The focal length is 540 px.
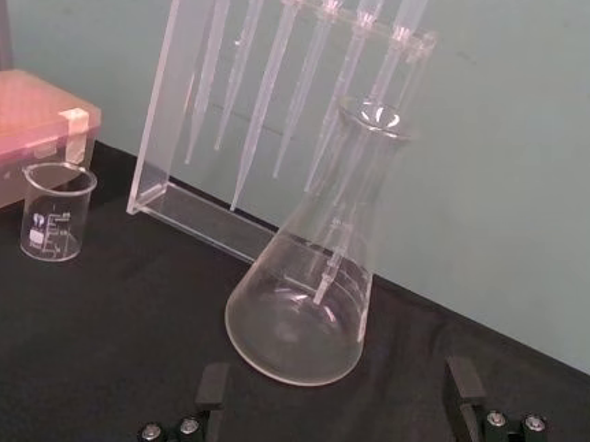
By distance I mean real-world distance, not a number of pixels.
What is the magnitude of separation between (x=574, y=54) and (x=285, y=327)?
44.2 cm

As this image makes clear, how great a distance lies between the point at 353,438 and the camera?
29.1cm

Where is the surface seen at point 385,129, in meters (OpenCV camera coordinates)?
(0.044, -0.045, 0.259)

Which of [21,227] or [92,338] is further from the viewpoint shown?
[21,227]

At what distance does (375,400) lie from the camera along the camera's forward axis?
31.9 centimetres

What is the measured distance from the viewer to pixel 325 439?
28.5 centimetres

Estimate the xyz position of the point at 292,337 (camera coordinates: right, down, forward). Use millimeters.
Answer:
(-1, 66, 310)

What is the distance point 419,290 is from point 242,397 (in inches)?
17.92

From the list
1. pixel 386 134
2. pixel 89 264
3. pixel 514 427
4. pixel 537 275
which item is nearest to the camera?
pixel 514 427

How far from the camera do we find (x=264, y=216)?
2.348 ft

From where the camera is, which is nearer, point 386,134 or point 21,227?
point 386,134

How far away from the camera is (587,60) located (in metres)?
0.54

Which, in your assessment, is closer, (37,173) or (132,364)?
(132,364)

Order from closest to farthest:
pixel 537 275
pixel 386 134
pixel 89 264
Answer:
pixel 386 134
pixel 89 264
pixel 537 275

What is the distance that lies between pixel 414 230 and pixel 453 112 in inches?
6.14

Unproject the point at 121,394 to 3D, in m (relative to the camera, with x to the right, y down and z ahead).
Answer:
(-0.085, 0.085, 0.270)

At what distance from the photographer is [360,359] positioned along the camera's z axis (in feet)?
1.13

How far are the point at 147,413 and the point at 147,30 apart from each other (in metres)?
0.57

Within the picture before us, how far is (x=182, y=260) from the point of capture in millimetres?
369

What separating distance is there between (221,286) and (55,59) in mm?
585

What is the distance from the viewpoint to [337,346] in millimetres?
315

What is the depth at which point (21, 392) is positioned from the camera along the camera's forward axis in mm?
254

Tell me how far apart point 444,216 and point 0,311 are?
1.645 feet
